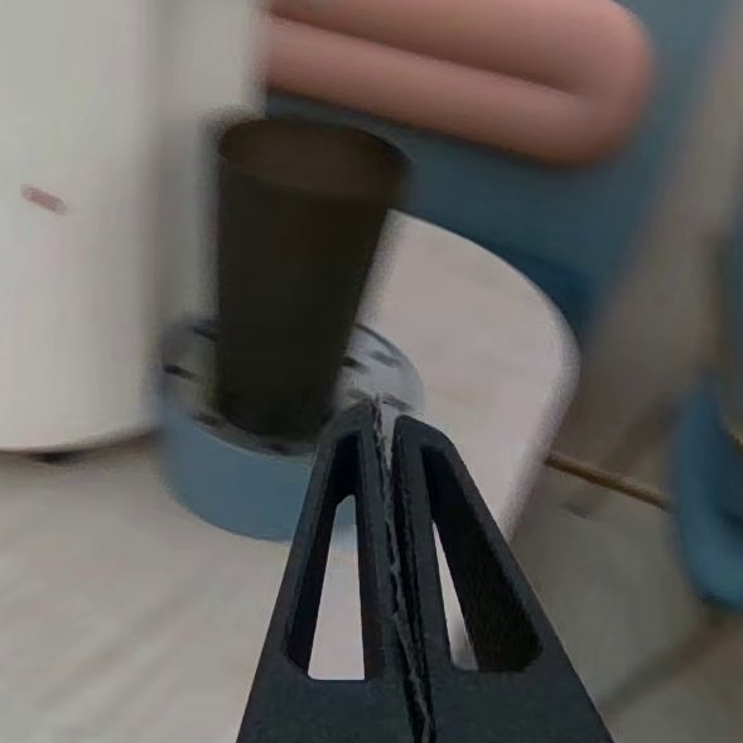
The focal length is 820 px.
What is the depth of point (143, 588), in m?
0.354
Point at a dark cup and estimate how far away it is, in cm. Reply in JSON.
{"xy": [278, 351], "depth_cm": 32.3}
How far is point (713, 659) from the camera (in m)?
1.288
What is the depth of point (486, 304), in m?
0.547
